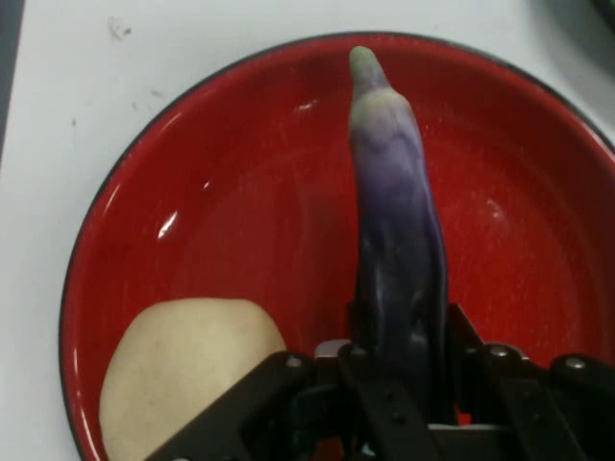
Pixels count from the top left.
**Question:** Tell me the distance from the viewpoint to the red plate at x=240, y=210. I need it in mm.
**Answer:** 272

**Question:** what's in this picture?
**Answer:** a robot gripper is over a red dish with a long purple eggplant and a pale, rounded item that looks like a potato.

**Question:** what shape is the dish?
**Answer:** round

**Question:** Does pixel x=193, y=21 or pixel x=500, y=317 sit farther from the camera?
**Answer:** pixel x=193, y=21

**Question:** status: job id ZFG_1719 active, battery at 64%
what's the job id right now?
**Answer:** the job id is ZFG_1719.

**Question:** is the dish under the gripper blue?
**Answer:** no, it's red

